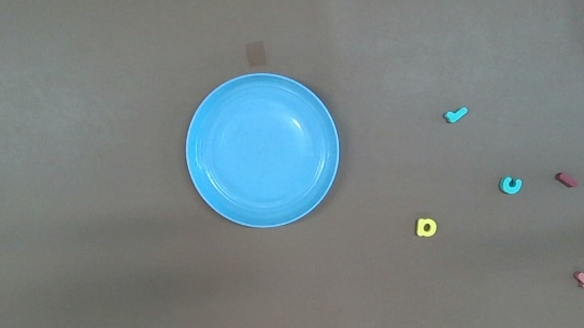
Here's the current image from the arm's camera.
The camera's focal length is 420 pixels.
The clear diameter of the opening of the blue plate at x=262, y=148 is 185 millimetres.
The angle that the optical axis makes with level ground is 86 deg.
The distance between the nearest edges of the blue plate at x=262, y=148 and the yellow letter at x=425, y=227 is 131 millimetres.
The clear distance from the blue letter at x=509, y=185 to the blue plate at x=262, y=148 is 223 millimetres.
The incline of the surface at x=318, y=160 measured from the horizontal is 13 deg.
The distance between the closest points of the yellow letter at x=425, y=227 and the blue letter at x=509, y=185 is 97 millimetres.
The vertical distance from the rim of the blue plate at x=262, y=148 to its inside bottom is 16 millimetres.
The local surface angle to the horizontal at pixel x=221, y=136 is 9 deg.
